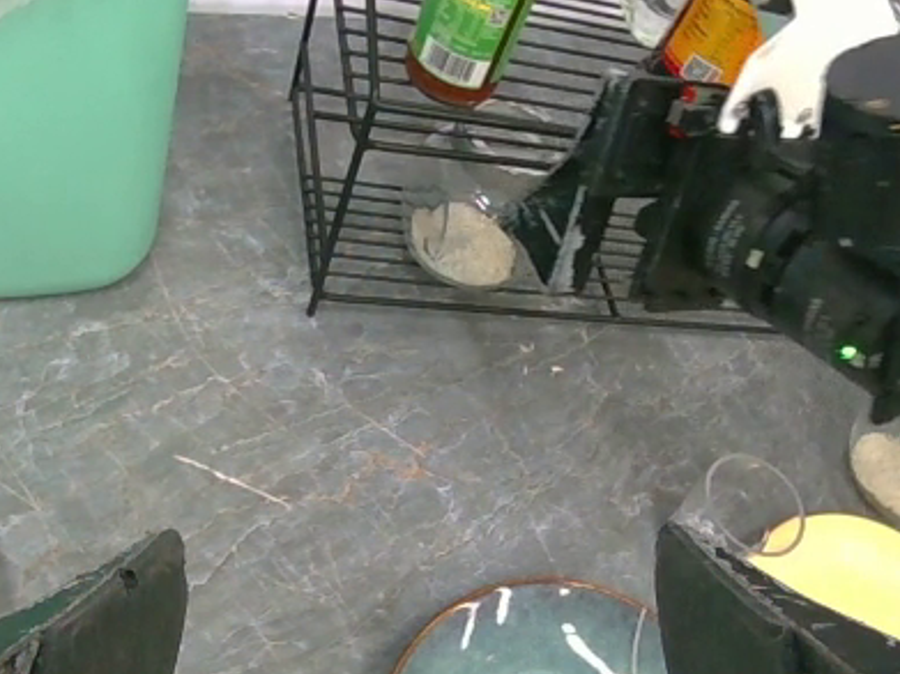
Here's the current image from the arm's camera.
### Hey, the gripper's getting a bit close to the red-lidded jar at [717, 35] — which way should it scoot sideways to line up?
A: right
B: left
A

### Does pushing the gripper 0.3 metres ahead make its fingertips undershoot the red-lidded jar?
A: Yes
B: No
A

